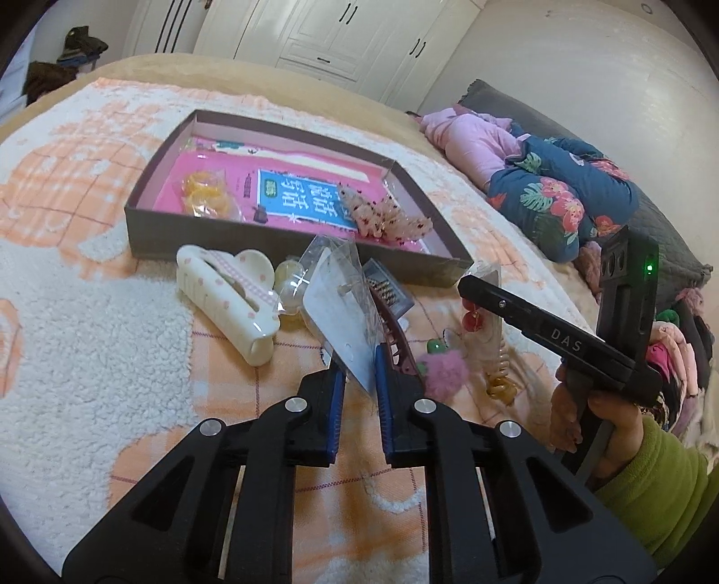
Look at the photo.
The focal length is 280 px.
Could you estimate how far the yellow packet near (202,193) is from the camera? Roughly 18.3 centimeters from the viewpoint.
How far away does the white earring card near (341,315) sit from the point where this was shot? Maybe 11.5 centimeters.
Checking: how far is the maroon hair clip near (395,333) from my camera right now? 16.4 centimeters from the camera.
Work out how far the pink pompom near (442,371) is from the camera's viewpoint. Estimated at 15.4 centimeters.
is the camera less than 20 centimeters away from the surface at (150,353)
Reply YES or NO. YES
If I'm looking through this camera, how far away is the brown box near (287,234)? I'd estimate 16.7 centimeters.
